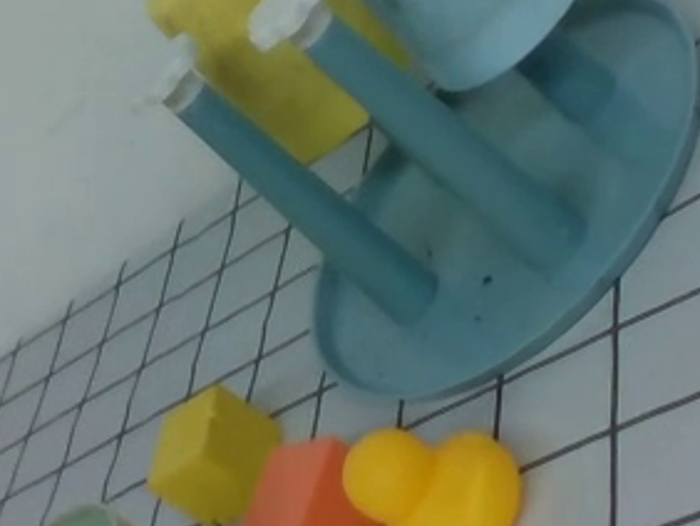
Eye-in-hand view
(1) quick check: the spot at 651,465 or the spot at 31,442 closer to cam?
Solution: The spot at 651,465
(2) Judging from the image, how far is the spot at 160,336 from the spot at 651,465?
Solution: 311mm
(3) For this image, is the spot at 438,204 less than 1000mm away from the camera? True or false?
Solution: True
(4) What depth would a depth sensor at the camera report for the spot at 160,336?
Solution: 667mm
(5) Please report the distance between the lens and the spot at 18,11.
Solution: 642mm
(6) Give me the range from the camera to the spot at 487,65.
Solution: 466mm
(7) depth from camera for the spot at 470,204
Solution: 465mm
